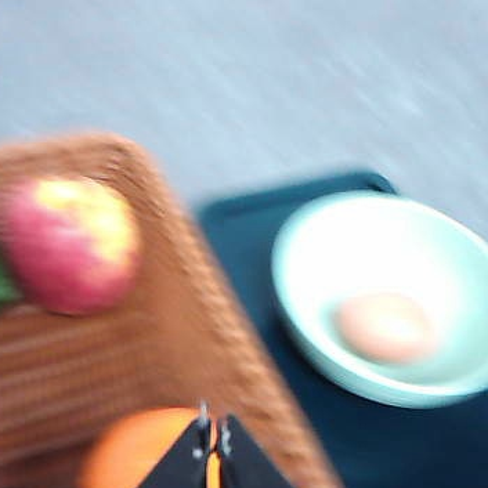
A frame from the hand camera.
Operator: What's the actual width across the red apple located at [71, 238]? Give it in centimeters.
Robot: 7.2 cm
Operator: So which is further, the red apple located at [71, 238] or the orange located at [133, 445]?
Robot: the red apple
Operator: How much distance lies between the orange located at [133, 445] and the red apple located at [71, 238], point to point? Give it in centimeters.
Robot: 11.6 cm
